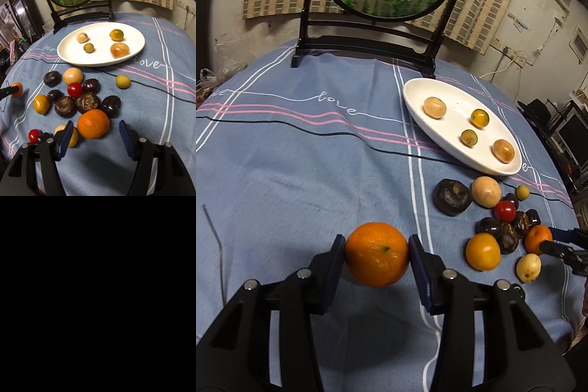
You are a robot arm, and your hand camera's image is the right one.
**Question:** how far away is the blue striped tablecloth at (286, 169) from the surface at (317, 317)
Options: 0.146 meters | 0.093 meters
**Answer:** 0.146 meters

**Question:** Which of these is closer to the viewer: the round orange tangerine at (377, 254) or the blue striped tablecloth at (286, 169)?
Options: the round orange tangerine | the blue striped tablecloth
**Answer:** the round orange tangerine

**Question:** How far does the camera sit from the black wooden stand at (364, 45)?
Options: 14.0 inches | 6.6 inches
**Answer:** 14.0 inches

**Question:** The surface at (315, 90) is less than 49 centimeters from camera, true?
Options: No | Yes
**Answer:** Yes

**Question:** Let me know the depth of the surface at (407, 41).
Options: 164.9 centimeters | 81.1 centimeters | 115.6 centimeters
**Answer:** 81.1 centimeters

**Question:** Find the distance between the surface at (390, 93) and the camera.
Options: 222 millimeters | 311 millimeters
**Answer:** 311 millimeters

